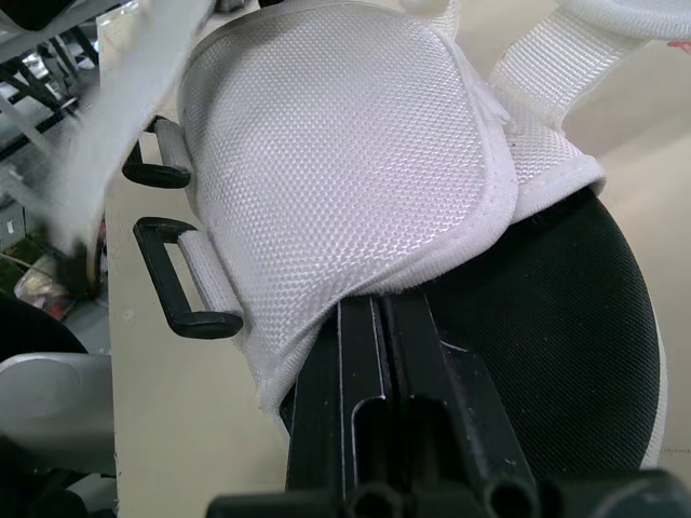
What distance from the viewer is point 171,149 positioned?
0.389 ft

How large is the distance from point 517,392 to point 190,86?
117mm

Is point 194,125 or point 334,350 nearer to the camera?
point 334,350

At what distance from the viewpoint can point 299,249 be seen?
3.35 inches

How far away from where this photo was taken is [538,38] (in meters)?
0.122

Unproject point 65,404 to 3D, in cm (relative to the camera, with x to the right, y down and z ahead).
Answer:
(-21.1, 10.8, 31.4)

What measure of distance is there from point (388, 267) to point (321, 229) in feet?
0.053

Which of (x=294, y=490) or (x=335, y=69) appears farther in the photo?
(x=335, y=69)

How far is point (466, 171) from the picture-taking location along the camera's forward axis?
90mm

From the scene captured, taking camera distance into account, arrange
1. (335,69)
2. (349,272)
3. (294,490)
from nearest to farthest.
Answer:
(294,490), (349,272), (335,69)

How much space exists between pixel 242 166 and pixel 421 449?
0.239 feet

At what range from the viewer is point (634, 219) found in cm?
14.4

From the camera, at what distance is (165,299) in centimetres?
8.2

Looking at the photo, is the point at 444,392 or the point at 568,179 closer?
the point at 444,392

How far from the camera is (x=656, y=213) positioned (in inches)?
5.60

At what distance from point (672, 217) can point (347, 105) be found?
11.9cm

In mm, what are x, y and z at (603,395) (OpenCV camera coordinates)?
(54, 28, 87)

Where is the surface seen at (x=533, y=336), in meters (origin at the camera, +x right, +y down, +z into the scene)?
(0.042, 0.017, 0.094)

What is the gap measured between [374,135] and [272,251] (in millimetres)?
34

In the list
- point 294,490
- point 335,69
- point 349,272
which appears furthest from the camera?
point 335,69

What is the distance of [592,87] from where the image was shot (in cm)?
11.2

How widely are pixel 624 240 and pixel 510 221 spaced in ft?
0.119

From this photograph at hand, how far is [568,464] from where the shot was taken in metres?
0.082
